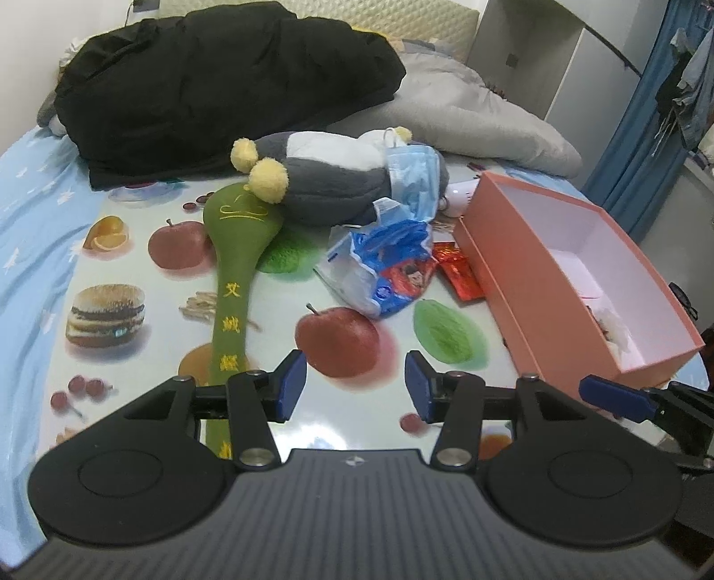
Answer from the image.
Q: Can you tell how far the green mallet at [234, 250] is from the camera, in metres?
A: Roughly 0.328 m from the viewpoint.
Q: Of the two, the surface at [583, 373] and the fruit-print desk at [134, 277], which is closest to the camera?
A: The surface at [583, 373], by the look of it.
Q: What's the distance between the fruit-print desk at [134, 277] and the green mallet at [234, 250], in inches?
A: About 5.0 in.
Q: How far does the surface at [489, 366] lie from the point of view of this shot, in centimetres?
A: Roughly 34.5 cm.
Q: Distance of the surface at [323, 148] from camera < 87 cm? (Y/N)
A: Y
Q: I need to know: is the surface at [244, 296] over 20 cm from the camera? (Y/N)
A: Y
